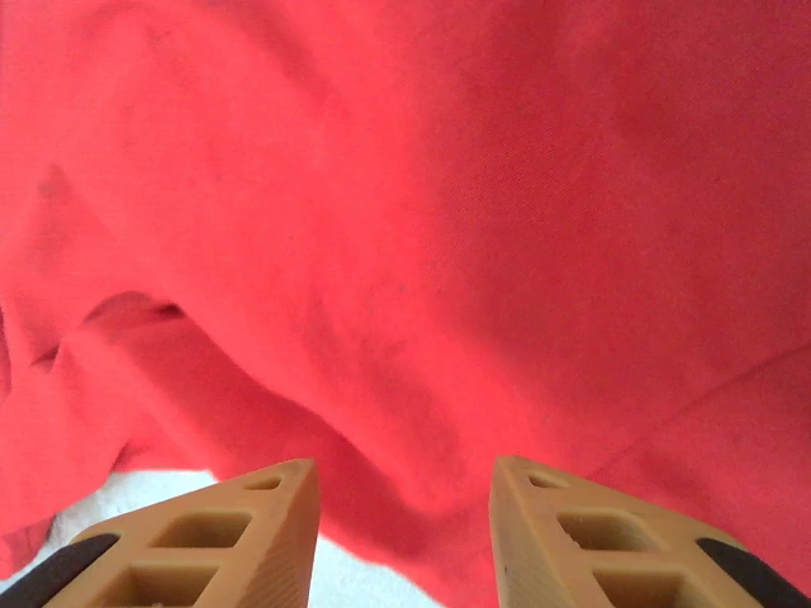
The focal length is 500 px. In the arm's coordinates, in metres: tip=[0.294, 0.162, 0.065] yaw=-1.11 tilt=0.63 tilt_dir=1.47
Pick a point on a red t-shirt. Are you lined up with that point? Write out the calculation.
Red t-shirt: pixel (418, 253)
Going straight down, the gripper lands at: (504, 402)
Gap right in the image ≈ -0.024 m
Gap up in the image ≈ 0.039 m
Image right, in the arm's axes = (cos(yaw), sin(yaw)) = (cos(-1.11), sin(-1.11)) = (0.445, -0.896)
Image up, in the arm's axes = (-sin(yaw), cos(yaw)) = (0.896, 0.445)
Move = gap right × image right + gap up × image up = -0.024 × (0.445, -0.896) + 0.039 × (0.896, 0.445) = (0.024, 0.039) m
Goal = tip + move = (0.294, 0.162) + (0.024, 0.039) = (0.318, 0.201) m
Distance to move = √(0.024² + 0.039²) = 0.046 m
Lined up (within 0.02 m)? 0.046 ≥ 0.02, so no
